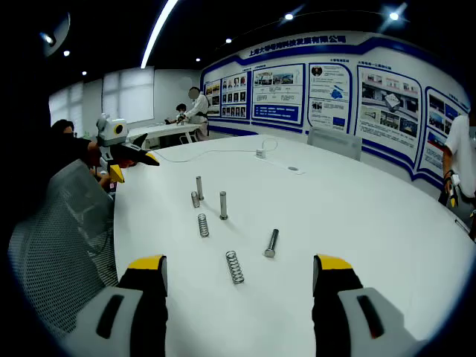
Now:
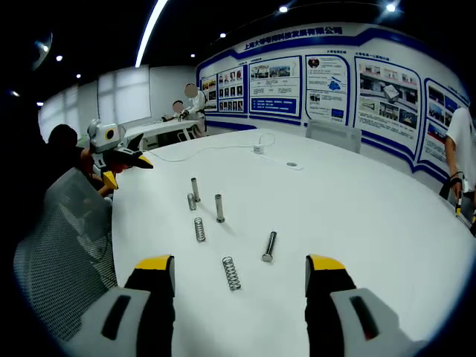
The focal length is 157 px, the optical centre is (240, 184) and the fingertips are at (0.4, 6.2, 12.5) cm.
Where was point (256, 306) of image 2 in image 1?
[259, 301]
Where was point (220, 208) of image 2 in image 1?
[224, 205]
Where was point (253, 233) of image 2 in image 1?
[256, 231]
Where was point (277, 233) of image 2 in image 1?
[278, 231]
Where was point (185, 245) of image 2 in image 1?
[188, 240]
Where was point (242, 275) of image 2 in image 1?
[245, 269]
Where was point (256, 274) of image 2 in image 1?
[258, 270]
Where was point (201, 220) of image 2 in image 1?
[205, 216]
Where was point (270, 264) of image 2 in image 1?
[272, 260]
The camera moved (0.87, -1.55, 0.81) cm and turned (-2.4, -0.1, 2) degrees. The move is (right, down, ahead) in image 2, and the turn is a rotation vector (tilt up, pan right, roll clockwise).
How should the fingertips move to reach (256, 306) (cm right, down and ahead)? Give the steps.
Match in image 1: (259, 301)
Lens distortion: too large to triangulate
Depth by eye ≈ 15.2 cm
Right of the camera ≈ 2.0 cm
Down from the camera ≈ 15.3 cm
Offset = (right, down, depth) - fingertips = (2.0, 15.3, 15.2) - (0.4, 6.2, 12.5) = (1.6, 9.1, 2.7) cm
Would the fingertips close on that exact spot? no
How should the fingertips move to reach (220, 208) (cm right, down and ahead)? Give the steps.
Match in image 1: (224, 205)
Lens distortion: small
Without the rotation = (224, 205) rotated by (2.4, 0.1, -2) degrees = (225, 199)
Disparity in y = 199 - 208 = -9 px, too small to triangulate
Depth by eye ≈ 28.4 cm
Right of the camera = (x - centre x) · depth / focal length = (220 - 240) · 28.4 / 157 = -3.6 cm
Down from the camera = (y - centre y) · depth / focal length = (208 - 184) · 28.4 / 157 = 4.3 cm
Offset = (right, down, depth) - fingertips = (-3.6, 4.3, 28.4) - (0.4, 6.2, 12.5) = (-4.0, -1.9, 15.9) cm
Would the fingertips close on that exact spot? no
